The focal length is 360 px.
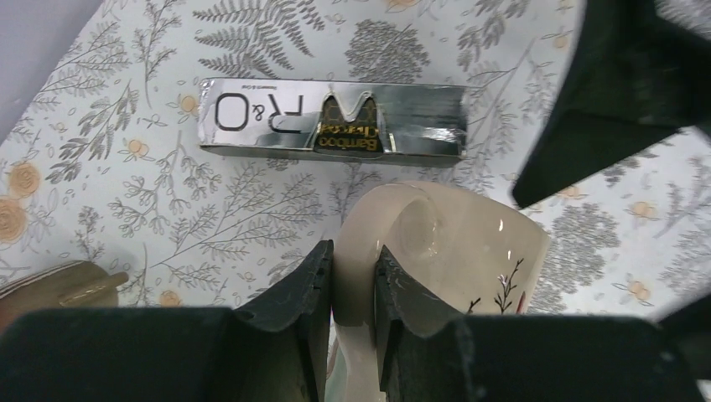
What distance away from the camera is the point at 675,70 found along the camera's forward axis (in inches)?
5.49

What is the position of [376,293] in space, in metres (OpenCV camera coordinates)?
(0.006, 0.027, 0.112)

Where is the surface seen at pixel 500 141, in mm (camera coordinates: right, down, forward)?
(110, -49, 275)

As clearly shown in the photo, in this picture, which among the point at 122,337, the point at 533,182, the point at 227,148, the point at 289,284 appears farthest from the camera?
the point at 227,148

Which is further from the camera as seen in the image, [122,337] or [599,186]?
[599,186]

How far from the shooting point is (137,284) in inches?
12.00

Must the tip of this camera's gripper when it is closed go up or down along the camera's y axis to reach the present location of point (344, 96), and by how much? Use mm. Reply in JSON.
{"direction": "up", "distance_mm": 91}

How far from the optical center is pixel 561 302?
280 millimetres

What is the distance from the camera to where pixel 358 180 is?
285mm

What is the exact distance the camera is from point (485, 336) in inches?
1.42

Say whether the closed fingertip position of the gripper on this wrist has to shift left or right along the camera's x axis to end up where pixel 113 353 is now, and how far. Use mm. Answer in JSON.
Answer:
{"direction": "left", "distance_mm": 19}

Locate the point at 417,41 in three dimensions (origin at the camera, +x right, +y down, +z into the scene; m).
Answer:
(0.046, -0.125, 0.275)

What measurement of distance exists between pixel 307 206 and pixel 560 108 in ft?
0.63

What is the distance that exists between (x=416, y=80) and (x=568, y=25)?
4.69 inches

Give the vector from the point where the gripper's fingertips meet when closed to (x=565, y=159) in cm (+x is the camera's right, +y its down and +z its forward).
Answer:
(9.9, -4.0, 1.7)

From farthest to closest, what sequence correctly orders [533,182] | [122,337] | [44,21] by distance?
[44,21] > [533,182] > [122,337]

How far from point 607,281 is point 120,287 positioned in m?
0.40

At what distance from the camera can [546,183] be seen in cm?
17.7

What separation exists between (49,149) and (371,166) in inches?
10.78

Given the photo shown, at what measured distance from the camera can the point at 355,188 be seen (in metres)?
0.29

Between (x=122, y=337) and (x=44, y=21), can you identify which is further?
(x=44, y=21)

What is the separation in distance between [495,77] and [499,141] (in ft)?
0.16

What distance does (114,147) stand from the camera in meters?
0.30

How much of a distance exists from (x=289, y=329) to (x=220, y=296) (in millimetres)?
260

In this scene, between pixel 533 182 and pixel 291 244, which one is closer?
pixel 533 182

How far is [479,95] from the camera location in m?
0.27

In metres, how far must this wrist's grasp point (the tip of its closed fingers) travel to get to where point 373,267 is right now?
0.02
